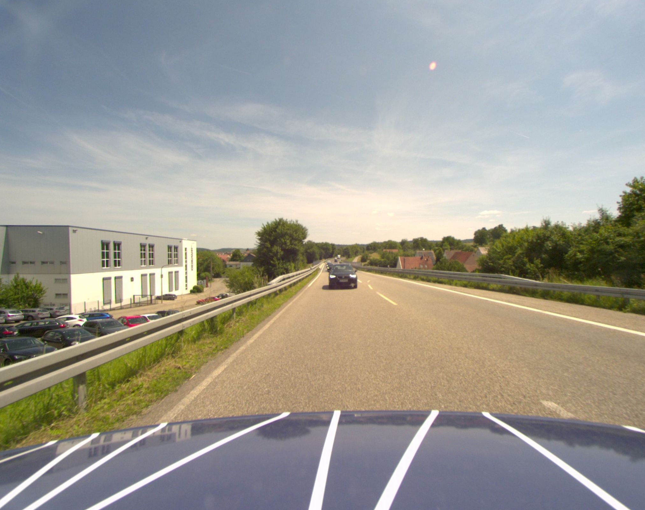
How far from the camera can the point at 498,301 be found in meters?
11.6

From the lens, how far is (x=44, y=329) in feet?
83.9

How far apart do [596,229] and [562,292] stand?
11.5m

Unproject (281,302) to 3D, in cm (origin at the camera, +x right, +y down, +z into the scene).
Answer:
(-165, 199, 1217)

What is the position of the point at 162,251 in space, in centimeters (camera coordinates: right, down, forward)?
(-4001, -82, 7561)

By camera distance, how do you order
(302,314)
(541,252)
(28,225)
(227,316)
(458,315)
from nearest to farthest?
(227,316), (458,315), (302,314), (541,252), (28,225)

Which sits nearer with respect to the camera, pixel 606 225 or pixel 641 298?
pixel 641 298

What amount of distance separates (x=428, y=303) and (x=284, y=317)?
5691mm

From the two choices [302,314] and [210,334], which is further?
[302,314]

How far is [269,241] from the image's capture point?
4749cm

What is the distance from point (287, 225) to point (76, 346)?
1302 inches

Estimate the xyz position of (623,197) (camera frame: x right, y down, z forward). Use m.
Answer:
(18.46, -3.53, 16.84)

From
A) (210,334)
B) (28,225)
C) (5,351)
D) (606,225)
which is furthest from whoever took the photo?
(28,225)

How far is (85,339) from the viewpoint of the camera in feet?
61.7

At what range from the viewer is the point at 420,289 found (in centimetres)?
1706

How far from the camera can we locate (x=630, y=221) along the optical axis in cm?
1576

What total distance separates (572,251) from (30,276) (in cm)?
7255

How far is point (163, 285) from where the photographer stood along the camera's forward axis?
75.9 meters

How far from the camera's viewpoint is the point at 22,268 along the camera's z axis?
50.4 m

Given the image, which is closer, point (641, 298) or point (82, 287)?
point (641, 298)

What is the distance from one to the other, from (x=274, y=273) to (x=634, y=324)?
4180 cm

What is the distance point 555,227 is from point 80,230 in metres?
67.2

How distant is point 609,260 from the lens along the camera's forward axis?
15.0 m
